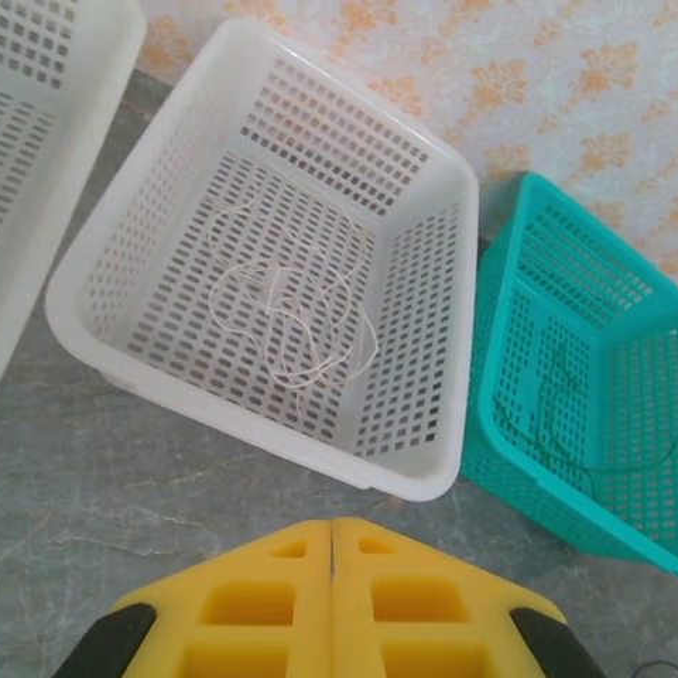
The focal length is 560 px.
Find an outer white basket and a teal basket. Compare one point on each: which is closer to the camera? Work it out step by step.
Outer white basket: at (260, 102), depth ≈ 50.3 cm
Teal basket: at (589, 424), depth ≈ 60.5 cm
Compare the depths: 50.3 < 60.5
Closer to the camera: outer white basket
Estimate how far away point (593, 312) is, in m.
0.672
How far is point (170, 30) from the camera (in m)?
0.488
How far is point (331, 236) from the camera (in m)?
0.536
